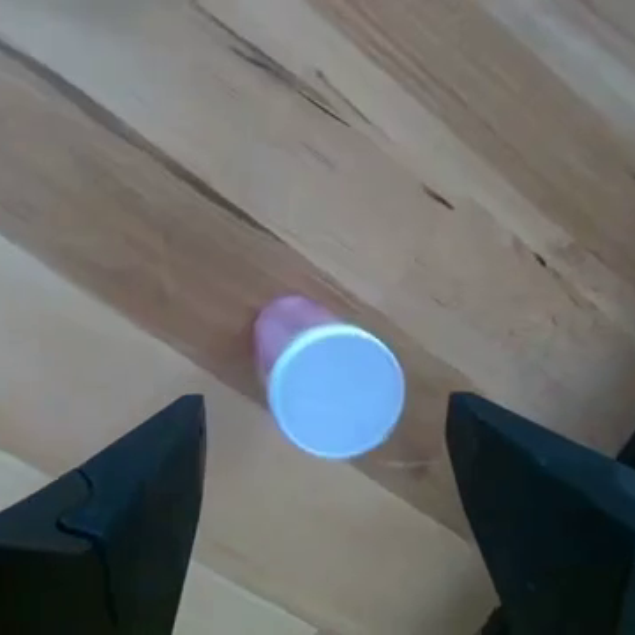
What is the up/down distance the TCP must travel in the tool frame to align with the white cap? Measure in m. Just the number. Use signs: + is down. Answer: -0.004
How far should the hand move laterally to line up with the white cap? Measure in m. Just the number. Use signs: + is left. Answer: 0.002
